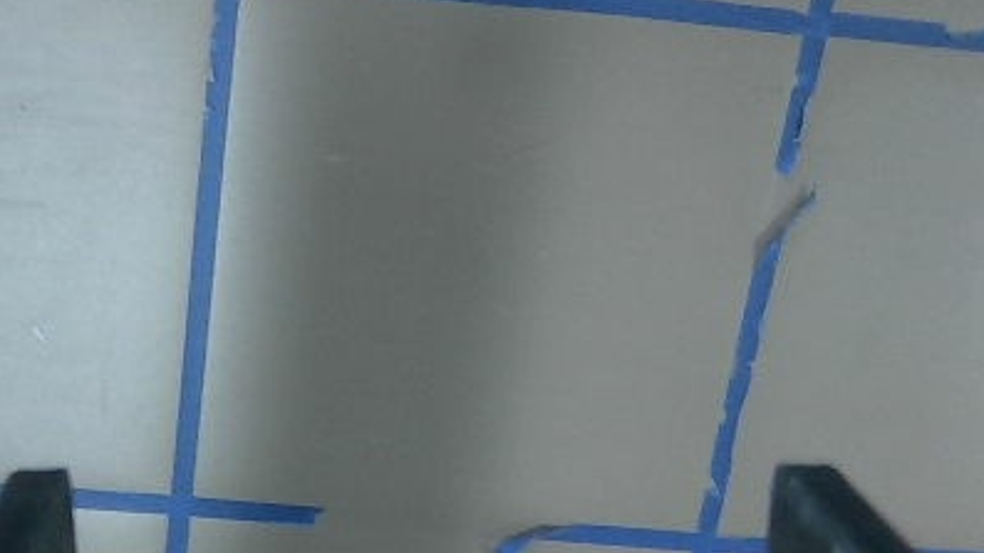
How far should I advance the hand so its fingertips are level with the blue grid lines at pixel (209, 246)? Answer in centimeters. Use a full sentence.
Moving straight along its axis, the tool tip reaches the level of the blue grid lines at pixel (209, 246) after 32.0cm.
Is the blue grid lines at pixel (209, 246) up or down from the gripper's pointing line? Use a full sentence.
In the gripper frame, pointing straight at the blue grid lines at pixel (209, 246) requires the gripper to move down.
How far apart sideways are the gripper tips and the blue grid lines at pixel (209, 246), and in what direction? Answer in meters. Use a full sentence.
The side offset from the fingertips to the blue grid lines at pixel (209, 246) works out to 0.071m to the left.
